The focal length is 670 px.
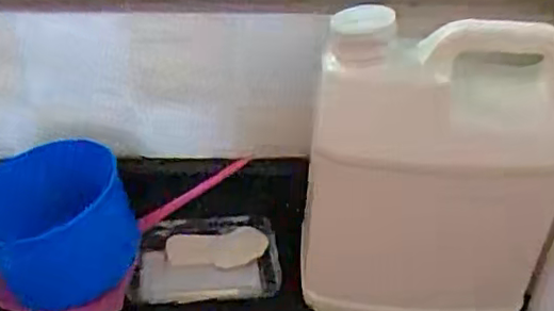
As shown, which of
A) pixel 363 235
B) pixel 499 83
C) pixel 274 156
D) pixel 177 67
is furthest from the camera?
pixel 274 156

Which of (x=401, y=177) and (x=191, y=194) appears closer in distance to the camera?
(x=401, y=177)

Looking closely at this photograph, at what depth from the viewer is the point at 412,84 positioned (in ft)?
1.293

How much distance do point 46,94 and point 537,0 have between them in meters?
0.351

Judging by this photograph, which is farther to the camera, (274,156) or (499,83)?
(274,156)

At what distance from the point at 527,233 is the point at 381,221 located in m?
0.093

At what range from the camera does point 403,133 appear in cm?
40.2

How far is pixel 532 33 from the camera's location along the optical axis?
393 millimetres

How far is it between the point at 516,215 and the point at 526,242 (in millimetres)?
24

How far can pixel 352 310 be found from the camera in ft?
1.578

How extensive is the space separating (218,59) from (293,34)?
5.8 cm

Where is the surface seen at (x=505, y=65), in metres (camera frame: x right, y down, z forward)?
(0.137, -0.054, 0.401)

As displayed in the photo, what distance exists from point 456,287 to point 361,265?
65mm

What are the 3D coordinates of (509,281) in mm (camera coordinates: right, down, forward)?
(156, 85, 454)

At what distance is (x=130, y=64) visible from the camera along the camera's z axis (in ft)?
1.584

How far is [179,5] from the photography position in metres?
0.451

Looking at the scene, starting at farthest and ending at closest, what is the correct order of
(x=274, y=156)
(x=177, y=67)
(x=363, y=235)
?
(x=274, y=156), (x=177, y=67), (x=363, y=235)

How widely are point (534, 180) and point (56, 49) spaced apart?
0.327 meters

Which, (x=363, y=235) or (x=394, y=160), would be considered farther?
(x=363, y=235)

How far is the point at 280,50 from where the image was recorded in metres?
0.492

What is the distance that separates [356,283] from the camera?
0.468 meters

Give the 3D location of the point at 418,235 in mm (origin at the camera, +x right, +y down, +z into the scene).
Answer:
(93, 53, 442)

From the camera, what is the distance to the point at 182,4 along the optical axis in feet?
1.478
